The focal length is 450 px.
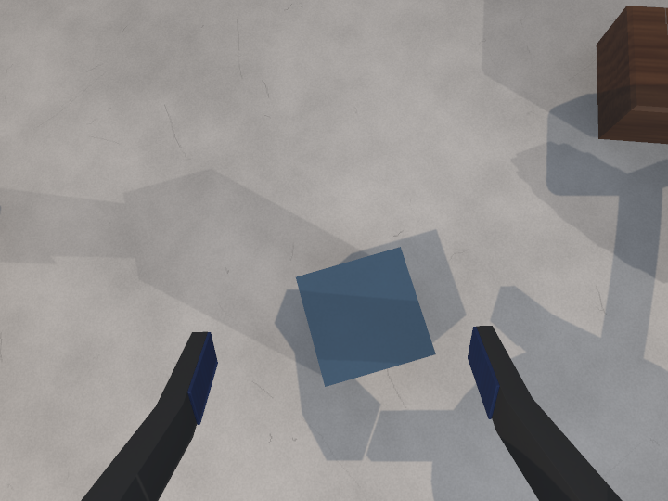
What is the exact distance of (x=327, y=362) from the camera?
0.143m

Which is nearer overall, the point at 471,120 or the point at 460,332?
the point at 460,332

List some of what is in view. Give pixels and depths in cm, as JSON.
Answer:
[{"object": "block", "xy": [364, 316], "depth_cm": 14.5}]

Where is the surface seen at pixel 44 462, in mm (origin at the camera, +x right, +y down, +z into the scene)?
(-112, 82, 174)

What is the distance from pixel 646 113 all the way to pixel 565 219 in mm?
48

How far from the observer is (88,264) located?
0.628 ft

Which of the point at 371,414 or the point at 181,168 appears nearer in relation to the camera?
the point at 371,414

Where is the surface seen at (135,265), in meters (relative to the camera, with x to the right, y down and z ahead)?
(-0.084, 0.007, 0.190)

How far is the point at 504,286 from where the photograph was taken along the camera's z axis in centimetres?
18.1

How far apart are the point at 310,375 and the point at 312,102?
0.392 ft

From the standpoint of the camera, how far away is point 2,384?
0.596 ft

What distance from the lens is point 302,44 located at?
0.692 ft

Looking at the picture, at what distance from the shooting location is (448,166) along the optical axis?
19.4cm

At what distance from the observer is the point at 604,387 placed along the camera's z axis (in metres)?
0.171

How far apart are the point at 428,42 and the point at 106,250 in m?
0.172

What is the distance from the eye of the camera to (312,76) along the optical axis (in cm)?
20.7

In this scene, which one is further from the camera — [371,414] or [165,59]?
[165,59]

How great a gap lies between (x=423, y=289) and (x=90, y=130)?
166 millimetres
